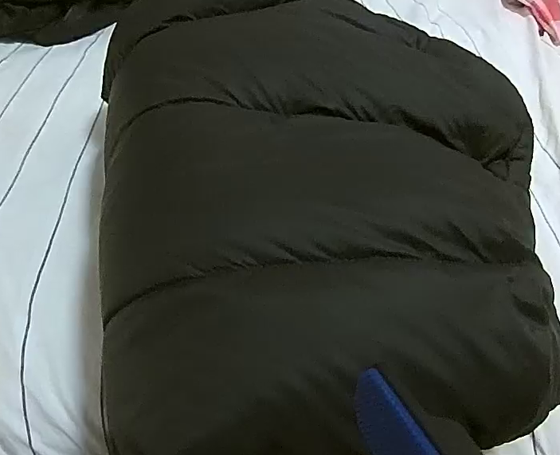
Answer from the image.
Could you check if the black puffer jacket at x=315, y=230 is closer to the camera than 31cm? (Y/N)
Y
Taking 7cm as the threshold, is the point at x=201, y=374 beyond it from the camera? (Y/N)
Y
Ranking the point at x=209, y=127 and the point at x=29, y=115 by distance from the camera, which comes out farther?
the point at x=29, y=115
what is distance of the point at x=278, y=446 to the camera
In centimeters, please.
15.6cm
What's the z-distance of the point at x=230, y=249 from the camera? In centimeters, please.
18.3cm
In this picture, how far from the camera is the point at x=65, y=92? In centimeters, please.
49.7cm
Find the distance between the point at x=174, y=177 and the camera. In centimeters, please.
21.4cm
